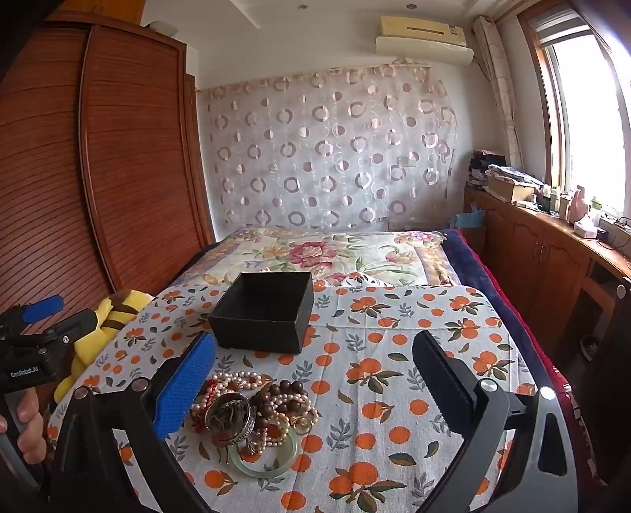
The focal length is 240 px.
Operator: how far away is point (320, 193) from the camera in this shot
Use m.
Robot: About 2.13 m.
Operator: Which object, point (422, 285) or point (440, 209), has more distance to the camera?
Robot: Point (440, 209), I'd say.
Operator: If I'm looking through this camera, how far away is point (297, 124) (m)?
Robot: Estimated at 1.87 m.
